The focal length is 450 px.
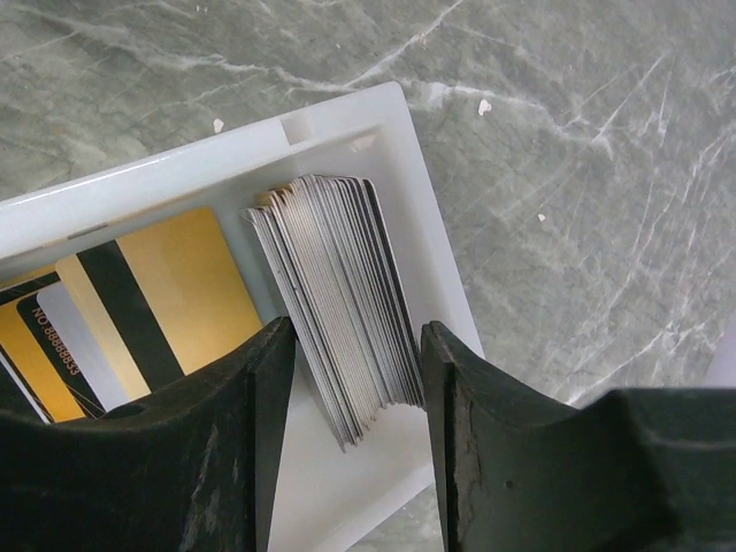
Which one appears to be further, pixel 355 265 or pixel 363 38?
pixel 363 38

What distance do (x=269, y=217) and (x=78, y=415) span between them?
96 mm

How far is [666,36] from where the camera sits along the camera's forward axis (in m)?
0.319

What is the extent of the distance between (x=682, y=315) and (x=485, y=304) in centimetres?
22.3

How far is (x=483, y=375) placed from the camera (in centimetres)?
9.3

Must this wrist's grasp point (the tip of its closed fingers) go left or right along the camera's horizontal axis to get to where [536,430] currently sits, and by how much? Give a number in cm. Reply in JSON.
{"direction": "right", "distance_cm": 1.9}

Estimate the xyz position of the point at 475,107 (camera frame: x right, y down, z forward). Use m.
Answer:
(0.053, -0.088, 0.241)

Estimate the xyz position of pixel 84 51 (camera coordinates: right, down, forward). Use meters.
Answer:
(-0.101, -0.076, 0.154)

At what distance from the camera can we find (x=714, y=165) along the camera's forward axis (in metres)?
0.372

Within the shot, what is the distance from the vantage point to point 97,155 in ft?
0.522

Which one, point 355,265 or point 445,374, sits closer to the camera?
point 445,374

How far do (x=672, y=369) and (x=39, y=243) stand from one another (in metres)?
0.433

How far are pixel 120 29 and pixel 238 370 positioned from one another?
13.8 cm

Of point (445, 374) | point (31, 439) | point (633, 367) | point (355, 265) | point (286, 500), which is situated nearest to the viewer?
point (31, 439)

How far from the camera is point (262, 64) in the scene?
184 mm

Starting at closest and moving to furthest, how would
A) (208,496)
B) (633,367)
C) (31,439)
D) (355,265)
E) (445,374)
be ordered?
(31,439)
(208,496)
(445,374)
(355,265)
(633,367)

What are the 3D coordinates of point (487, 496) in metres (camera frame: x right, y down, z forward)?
(0.016, 0.033, 0.066)

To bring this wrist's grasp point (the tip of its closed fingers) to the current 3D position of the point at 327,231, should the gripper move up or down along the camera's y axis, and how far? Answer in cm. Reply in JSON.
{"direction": "up", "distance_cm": 2.9}

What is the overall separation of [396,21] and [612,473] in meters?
0.222

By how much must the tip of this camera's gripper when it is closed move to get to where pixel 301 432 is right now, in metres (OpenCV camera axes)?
(-0.027, 0.048, 0.034)

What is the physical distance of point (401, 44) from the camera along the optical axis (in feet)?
0.706

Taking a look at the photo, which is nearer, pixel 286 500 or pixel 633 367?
pixel 286 500

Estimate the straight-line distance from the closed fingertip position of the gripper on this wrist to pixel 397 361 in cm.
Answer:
1.7

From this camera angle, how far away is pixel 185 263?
0.158 m

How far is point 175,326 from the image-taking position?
0.159 meters

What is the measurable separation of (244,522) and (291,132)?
92 mm

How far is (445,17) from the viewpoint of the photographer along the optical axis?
226 mm
